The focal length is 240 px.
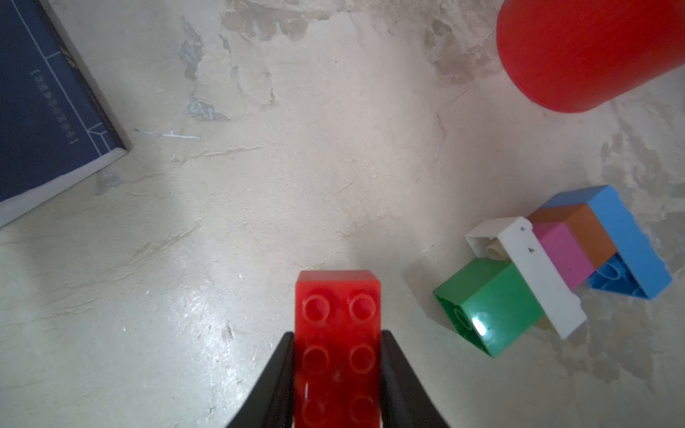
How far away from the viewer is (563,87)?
162 millimetres

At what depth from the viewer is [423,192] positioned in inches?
6.56

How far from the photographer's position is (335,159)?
0.537 feet

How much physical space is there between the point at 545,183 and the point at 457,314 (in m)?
0.113

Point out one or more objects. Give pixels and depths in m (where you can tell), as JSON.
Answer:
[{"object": "book", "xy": [44, 111]}, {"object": "red brick", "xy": [338, 307], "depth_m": 0.086}]

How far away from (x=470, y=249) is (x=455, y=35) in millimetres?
148

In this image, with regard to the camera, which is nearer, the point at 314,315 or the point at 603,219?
the point at 314,315

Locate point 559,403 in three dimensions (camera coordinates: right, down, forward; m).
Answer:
(0.148, 0.119, 0.161)

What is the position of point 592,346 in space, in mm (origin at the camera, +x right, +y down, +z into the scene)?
(176, 87, 166)

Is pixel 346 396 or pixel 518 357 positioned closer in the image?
pixel 346 396

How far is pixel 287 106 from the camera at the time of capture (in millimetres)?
164

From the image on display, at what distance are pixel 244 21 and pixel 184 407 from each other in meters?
0.234

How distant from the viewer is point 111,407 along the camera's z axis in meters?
0.139

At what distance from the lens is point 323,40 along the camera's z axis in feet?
0.562

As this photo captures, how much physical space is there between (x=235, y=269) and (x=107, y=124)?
4.48 inches

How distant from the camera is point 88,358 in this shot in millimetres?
140

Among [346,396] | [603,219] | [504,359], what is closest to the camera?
[346,396]

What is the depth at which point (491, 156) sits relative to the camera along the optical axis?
174 mm
